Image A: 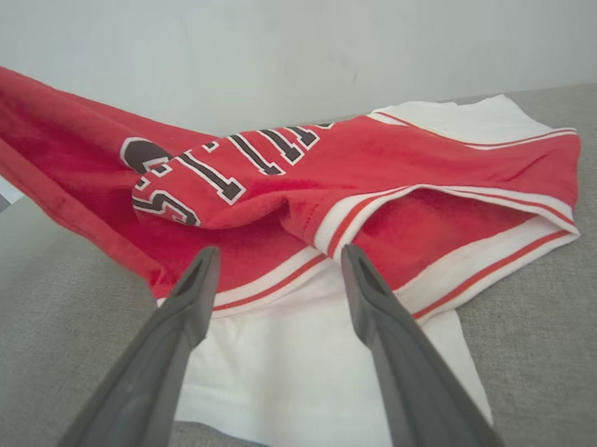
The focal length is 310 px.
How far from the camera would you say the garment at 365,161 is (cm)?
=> 21
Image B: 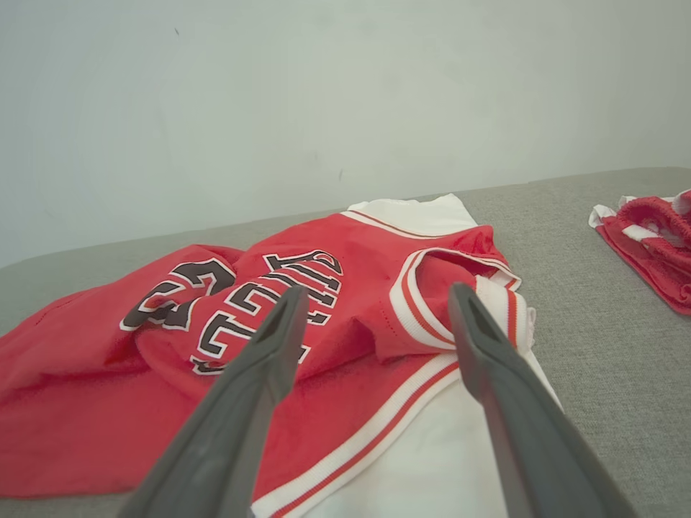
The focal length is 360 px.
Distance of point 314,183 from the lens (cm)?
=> 64
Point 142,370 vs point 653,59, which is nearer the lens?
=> point 142,370
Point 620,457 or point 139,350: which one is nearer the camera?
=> point 620,457
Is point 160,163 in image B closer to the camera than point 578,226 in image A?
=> No.
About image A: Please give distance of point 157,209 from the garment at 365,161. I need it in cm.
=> 14
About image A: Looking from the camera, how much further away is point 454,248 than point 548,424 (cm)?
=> 6
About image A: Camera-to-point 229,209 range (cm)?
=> 17
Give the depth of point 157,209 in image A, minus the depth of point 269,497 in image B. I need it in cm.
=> 3
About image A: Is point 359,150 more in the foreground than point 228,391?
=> No.
